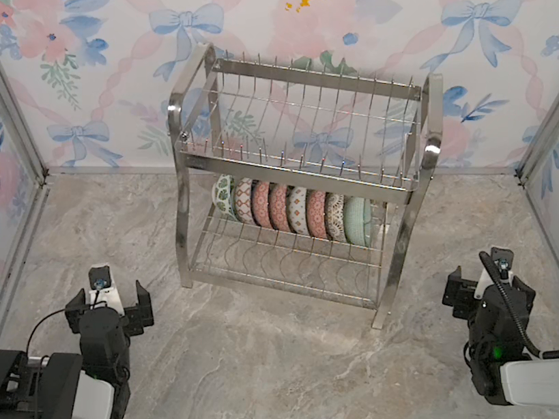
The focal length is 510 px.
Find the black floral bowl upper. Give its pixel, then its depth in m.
(315, 207), 1.001 m
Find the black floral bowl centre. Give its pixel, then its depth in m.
(260, 195), 1.021 m
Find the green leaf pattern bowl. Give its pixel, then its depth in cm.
(223, 194), 102.6 cm
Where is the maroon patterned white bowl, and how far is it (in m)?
(335, 201), 1.007 m
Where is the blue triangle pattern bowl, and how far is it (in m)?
(244, 206), 1.026 m
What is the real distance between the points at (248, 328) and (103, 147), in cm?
57.4
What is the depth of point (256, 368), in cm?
92.3
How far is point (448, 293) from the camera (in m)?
0.89
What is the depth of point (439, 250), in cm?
108.9
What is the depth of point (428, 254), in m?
1.08
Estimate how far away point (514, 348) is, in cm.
73.8
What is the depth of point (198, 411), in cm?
87.1
